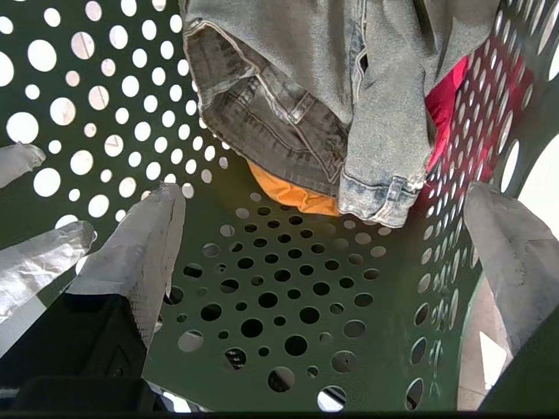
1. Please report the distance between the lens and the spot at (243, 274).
As far as I can tell, the spot at (243, 274) is 346 mm from the camera.
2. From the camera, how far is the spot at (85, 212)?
The depth of the spot at (85, 212) is 286 mm.
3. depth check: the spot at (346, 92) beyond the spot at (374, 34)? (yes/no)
yes
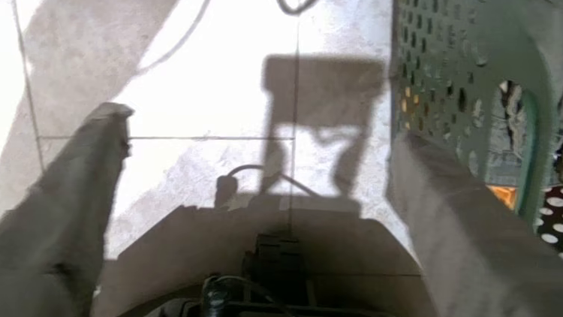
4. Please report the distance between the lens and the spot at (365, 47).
As far as I can tell, the spot at (365, 47) is 597 mm from the camera.
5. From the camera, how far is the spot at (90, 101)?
The depth of the spot at (90, 101) is 588 mm.
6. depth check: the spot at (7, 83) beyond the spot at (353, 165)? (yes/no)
no
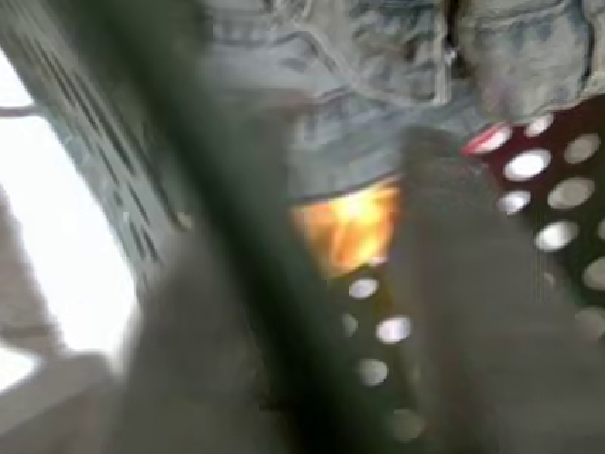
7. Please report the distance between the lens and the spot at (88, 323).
As far as I can tell, the spot at (88, 323) is 491 mm from the camera.
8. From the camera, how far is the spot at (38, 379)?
The depth of the spot at (38, 379) is 485 mm.
